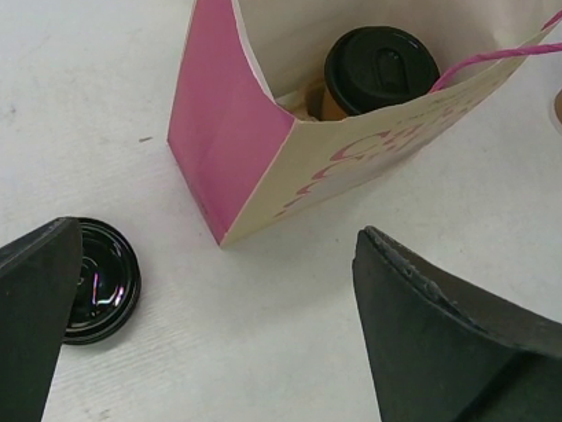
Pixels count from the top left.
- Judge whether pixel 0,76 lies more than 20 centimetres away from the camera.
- yes
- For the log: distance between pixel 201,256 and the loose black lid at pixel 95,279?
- Just about 9.3 centimetres.
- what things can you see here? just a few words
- paper bag, lidded cup, loose lid, gripper fingers
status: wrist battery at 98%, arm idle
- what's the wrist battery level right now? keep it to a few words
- it's at 98%
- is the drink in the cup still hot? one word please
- unknown
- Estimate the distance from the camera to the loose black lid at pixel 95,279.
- Around 39.7 centimetres.
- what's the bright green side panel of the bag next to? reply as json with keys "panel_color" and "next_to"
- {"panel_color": "pink, not green", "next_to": "a cream panel with pink lettering"}
